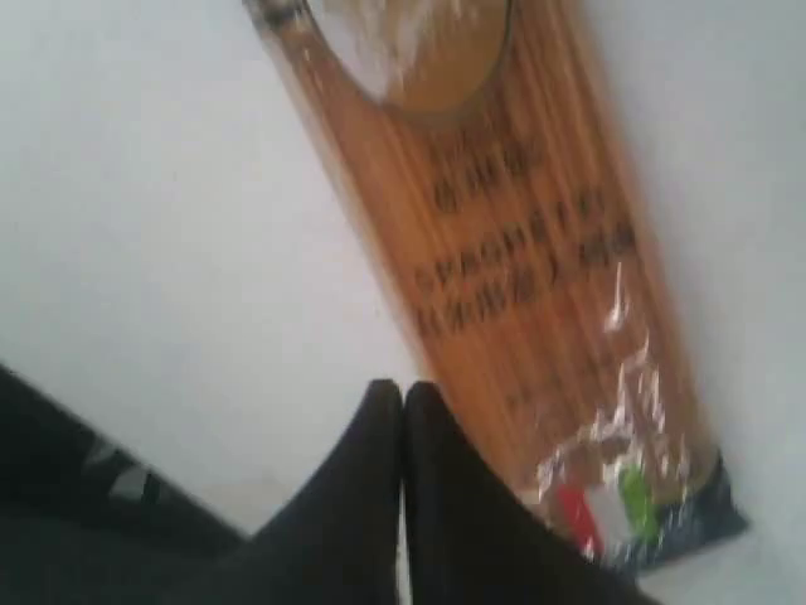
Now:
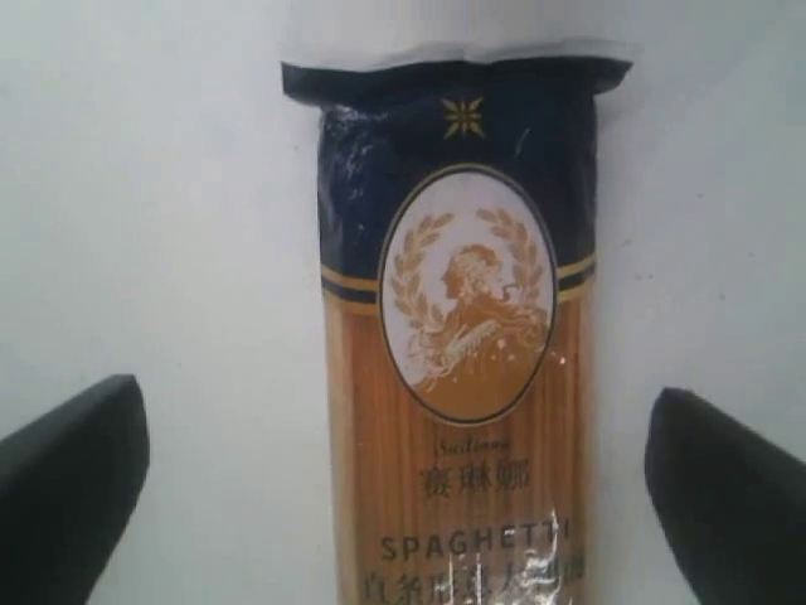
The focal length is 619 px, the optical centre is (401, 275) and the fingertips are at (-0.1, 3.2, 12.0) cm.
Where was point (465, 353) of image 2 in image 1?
[421, 30]
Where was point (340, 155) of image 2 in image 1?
out of view
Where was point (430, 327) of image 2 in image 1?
[371, 17]
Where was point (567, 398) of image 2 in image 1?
[557, 41]
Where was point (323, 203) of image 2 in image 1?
out of view
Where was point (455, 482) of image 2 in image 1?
[465, 186]
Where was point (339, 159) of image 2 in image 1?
out of view
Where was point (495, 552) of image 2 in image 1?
[531, 245]
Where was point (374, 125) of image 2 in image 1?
out of view
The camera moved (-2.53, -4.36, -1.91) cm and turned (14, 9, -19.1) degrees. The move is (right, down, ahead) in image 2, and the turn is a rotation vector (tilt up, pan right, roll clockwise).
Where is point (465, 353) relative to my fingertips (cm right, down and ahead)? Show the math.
Same point in image 1: (421, 30)
Lens distortion: small
Corrected for the turn = (421, 30) rotated by (-14, -9, 19.1) degrees = (377, 193)
Disparity in y = 193 - 353 = -160 px
Pixels from centre = 193 - 275 = -82 px
Depth = (focal length · move down - pixels from centre · move ahead) / disparity = (619 · (-4.36) - (-82) · (-1.91)) / (-160) = (-2698.84 - 156.62) / (-160) = -2855.46 / (-160) = 17.8 cm
Right of the camera = (x - centre x) · depth / focal length = (465 - 401) · 17.8 / 619 = 1.8 cm
Down from the camera = (y - centre y) · depth / focal length = (353 - 275) · 17.8 / 619 = 2.2 cm
Offset = (right, down, depth) - fingertips = (1.8, 2.2, 17.8) - (-0.1, 3.2, 12.0) = (1.9, -1.0, 5.8) cm
If I closed now, would that point be between the fingertips? no
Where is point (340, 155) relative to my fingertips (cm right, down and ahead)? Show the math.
Same point in image 1: out of view, so can't triangulate
Depth ≈ 18.5 cm
Right of the camera = (x - centre x) · depth / focal length = (340 - 401) · 18.5 / 619 = -1.8 cm
Down from the camera = (y - centre y) · depth / focal length = (155 - 275) · 18.5 / 619 = -3.6 cm
Offset = (right, down, depth) - fingertips = (-1.8, -3.6, 18.5) - (-0.1, 3.2, 12.0) = (-1.7, -6.8, 6.5) cm
If I closed now, would that point be between the fingertips? no
